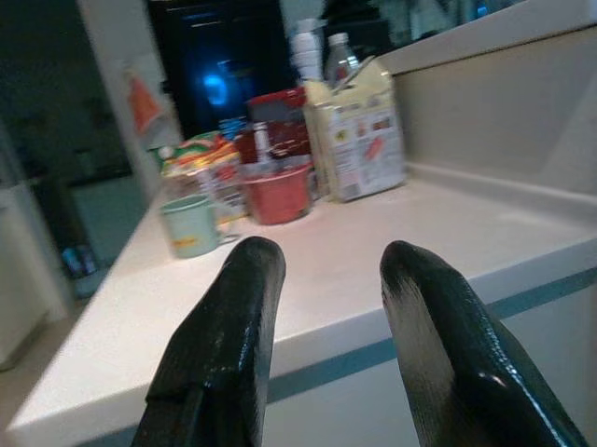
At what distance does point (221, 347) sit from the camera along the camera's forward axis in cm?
6.1

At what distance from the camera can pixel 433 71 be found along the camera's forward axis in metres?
0.57

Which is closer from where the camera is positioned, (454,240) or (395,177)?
(454,240)

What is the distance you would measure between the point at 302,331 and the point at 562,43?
37.7cm

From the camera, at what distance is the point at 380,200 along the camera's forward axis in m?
0.62

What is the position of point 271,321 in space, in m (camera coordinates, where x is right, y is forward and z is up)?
(-0.007, 0.084, -0.022)

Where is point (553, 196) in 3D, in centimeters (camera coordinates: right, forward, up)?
(28.1, 41.6, 3.0)

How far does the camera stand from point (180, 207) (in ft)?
1.92

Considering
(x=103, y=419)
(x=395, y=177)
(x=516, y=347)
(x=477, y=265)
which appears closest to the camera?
(x=516, y=347)

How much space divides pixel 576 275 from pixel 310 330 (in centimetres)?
27.6

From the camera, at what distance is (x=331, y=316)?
336mm

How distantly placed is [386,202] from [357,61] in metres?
0.28

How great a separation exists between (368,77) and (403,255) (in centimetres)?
60.1

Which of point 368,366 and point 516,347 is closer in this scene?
point 516,347

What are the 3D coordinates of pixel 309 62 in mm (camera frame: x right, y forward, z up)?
(17, 814, 347)

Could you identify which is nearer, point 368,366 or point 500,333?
point 500,333

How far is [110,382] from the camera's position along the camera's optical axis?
31.7 centimetres

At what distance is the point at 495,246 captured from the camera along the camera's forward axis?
390mm

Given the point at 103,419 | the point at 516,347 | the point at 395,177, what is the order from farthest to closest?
the point at 395,177
the point at 103,419
the point at 516,347

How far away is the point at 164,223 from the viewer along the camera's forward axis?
21.32 inches

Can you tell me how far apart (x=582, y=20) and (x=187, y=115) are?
684 millimetres

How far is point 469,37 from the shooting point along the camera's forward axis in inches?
18.48

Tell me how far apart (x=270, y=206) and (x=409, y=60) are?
1.063 ft
